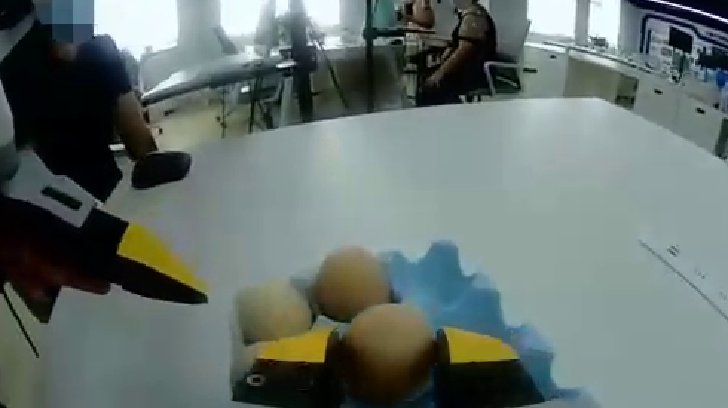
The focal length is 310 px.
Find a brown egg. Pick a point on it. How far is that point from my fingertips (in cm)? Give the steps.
Where the fingertips would meet: pixel (413, 313), depth ≈ 12.8 cm
Brown egg: pixel (351, 282), depth ≈ 15.6 cm
Ahead = object depth - fingertip depth = 15.6 - 12.8 = 2.8 cm
Right of the fingertips ≈ -3.0 cm
Down from the fingertips ≈ -0.5 cm
Total distance = √(ahead² + right² + down²) = √(2.8² + (-3.0)² + (-0.5)²) = 4.1 cm
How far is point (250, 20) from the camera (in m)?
3.420
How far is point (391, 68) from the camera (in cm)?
191.8
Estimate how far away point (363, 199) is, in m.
0.317
